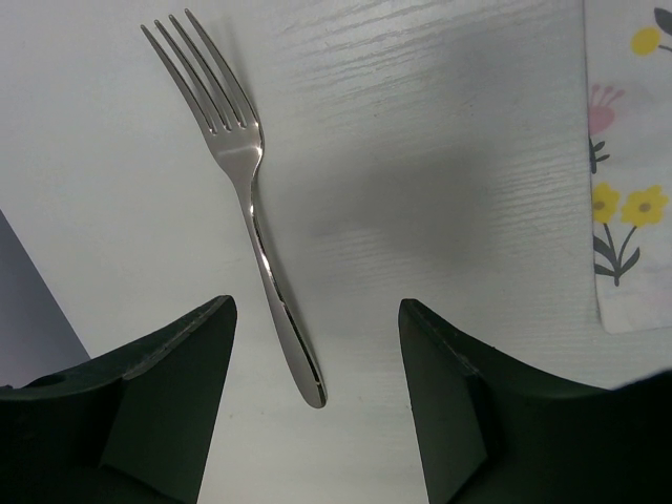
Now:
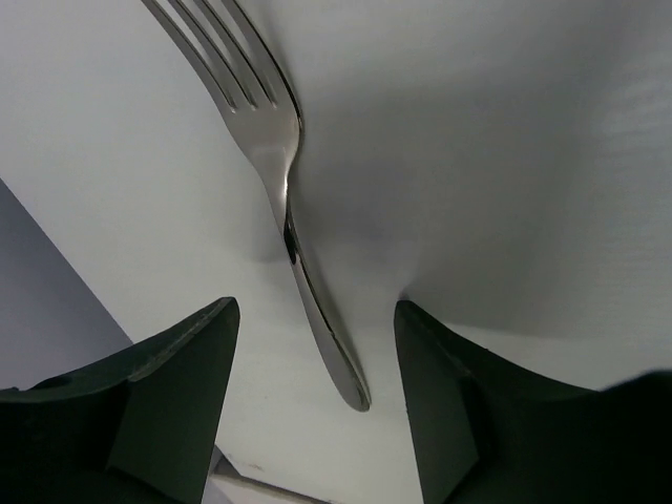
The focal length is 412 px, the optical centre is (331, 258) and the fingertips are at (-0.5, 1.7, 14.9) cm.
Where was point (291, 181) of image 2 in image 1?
[256, 187]
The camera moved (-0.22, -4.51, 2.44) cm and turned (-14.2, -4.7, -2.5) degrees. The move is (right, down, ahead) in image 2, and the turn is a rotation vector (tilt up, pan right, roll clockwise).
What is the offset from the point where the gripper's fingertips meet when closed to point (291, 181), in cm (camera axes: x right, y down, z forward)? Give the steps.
In image 1: (256, 187)
Lens distortion: small
Without the rotation = (256, 187) rotated by (14.2, 4.7, 2.5) degrees = (292, 74)
Shift in y = 74 - 181 = -107 px
Pixels from centre = 74 - 258 = -184 px
Depth = (focal length × move down - pixels from centre × move ahead) / shift = (412 × (-4.51) - (-184) × 2.44) / (-107) = (-1858.12 - (-448.96)) / (-107) = -1409.16 / (-107) = 13.2 cm
Right of the camera = (x - centre x) × depth / focal length = (291 - 331) × 13.2 / 412 = -1.3 cm
Down from the camera = (y - centre y) × depth / focal length = (181 - 258) × 13.2 / 412 = -2.5 cm
From the fingertips = (right, down, depth) - fingertips = (-1.3, -2.5, 13.2) - (-0.5, 1.7, 14.9) = (-0.8, -4.2, -1.7) cm
Between the fingers? no
